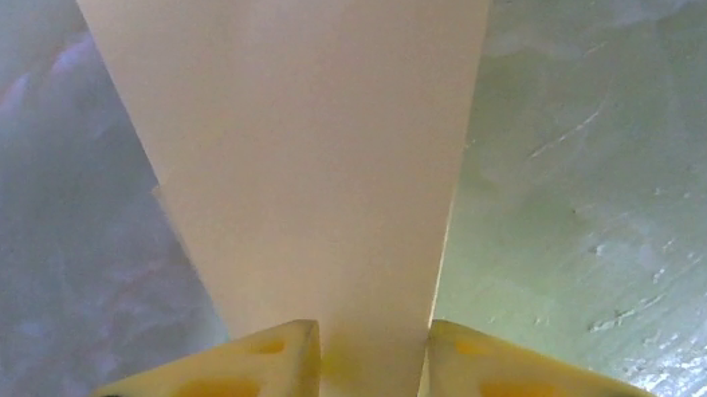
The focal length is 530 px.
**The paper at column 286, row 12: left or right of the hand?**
It's left for the paper at column 286, row 12.

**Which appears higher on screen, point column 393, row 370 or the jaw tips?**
The jaw tips are higher in the image.

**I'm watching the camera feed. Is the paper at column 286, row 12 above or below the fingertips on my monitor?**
In the picture, the paper at column 286, row 12 is above the fingertips.

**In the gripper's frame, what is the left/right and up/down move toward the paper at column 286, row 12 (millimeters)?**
You'd move 20 mm left and 41 mm up.

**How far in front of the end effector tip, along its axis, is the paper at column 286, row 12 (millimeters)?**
About 53 mm.

